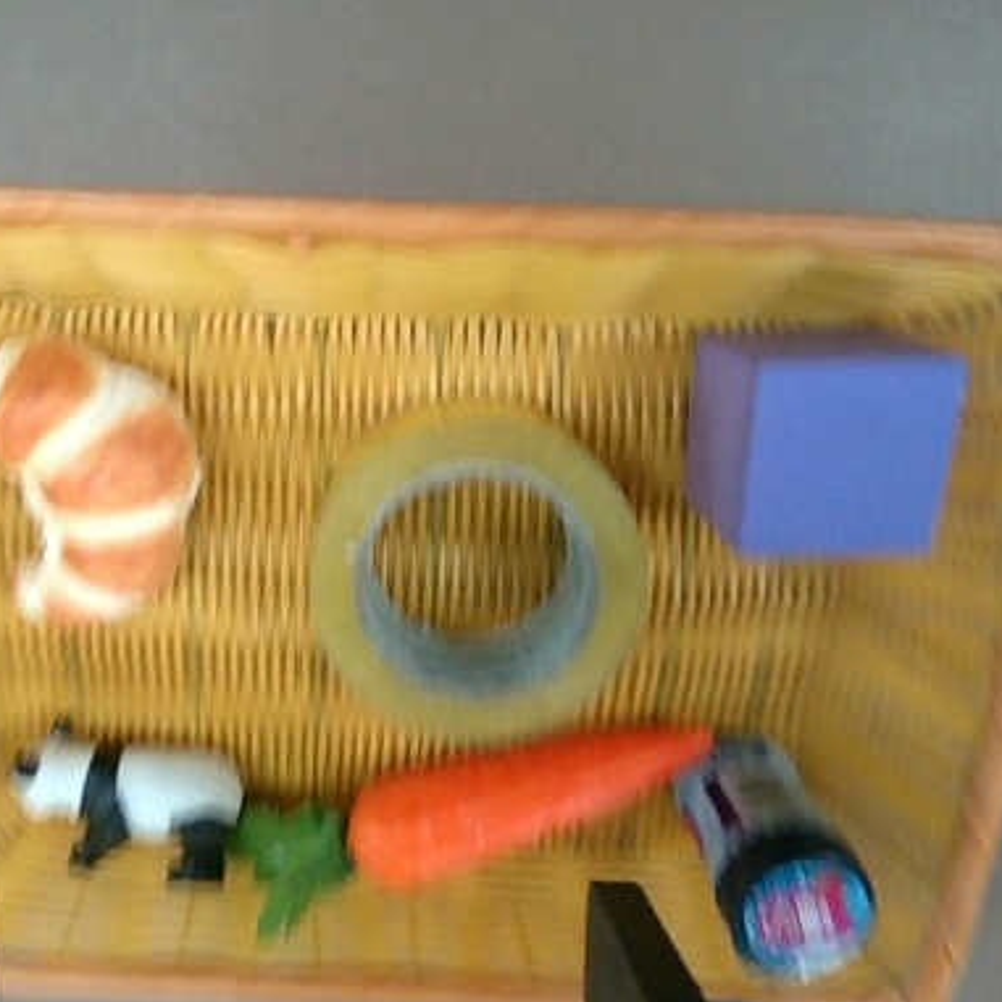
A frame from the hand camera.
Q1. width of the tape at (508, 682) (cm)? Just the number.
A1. 11.1

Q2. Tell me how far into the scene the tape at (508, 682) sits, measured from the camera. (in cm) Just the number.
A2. 36.0

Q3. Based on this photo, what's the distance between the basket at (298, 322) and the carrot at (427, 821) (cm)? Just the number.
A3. 19.0

